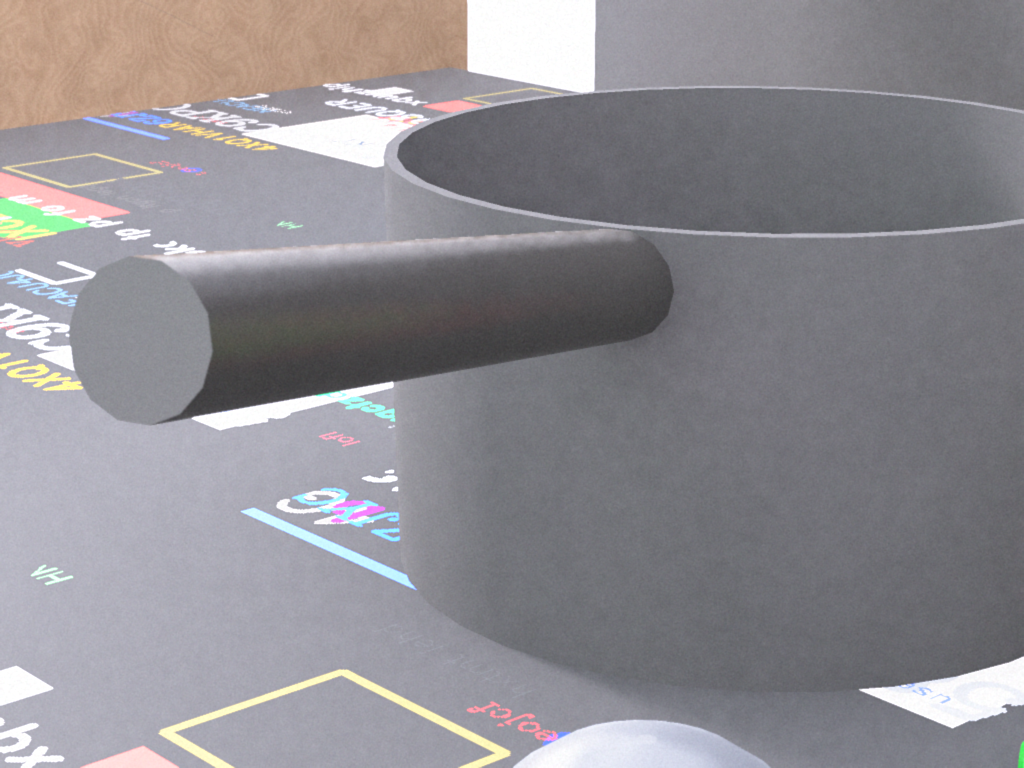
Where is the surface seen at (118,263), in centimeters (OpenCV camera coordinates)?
(-5.1, -1.6, 30.3)

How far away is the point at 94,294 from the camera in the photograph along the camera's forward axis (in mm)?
305

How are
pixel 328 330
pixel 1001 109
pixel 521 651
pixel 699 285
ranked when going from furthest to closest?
1. pixel 1001 109
2. pixel 521 651
3. pixel 699 285
4. pixel 328 330

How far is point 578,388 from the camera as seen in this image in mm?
467

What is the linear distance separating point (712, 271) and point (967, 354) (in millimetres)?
54

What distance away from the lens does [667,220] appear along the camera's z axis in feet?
2.006

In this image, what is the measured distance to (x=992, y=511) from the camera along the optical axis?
47.4 centimetres

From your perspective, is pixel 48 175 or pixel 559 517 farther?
pixel 48 175

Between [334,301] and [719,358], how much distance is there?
14.1cm

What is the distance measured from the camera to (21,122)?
1.062 meters

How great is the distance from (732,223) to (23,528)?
0.197m

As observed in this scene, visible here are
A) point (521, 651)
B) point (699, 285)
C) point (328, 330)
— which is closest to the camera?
point (328, 330)

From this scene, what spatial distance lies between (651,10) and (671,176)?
68.5 cm

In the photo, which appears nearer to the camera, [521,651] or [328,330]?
[328,330]

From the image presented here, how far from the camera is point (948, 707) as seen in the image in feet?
1.535

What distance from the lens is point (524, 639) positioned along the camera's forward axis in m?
0.493

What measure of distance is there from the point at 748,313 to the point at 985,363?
0.050 meters

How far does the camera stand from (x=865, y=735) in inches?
17.93

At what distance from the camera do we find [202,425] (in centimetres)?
64.2

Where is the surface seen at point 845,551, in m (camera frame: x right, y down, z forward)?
(0.066, 0.033, 0.465)

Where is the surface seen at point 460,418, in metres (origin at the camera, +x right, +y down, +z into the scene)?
(-0.011, 0.007, 0.491)

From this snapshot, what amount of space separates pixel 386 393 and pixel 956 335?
0.810 ft
